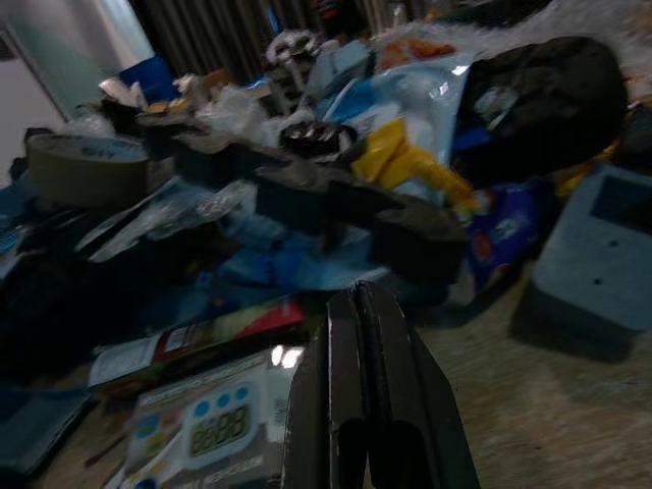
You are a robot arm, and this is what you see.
Query: Give the depth of the surface at <379, 273> relative to the camera. [inches] Just the number.
Result: 7.5
Query: Is a grey box visible? Reply YES or NO.
Result: YES
Query: How far into the scene is the surface at <496, 267>, counting from the camera? [inches] Just the number.
Result: 8.1
